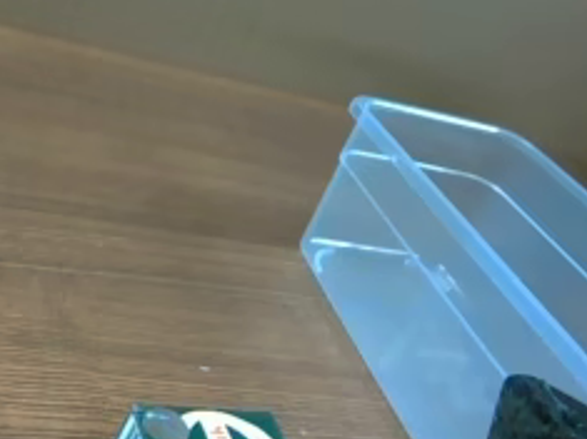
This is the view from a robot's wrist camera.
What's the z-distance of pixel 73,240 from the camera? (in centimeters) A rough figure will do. roughly 41 cm
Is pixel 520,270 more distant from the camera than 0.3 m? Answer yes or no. yes
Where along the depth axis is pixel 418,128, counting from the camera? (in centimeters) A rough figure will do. roughly 49 cm
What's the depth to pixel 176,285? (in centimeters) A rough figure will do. roughly 42 cm
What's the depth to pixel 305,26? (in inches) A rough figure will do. roughly 27 in
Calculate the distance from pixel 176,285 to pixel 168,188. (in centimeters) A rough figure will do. roughly 9 cm
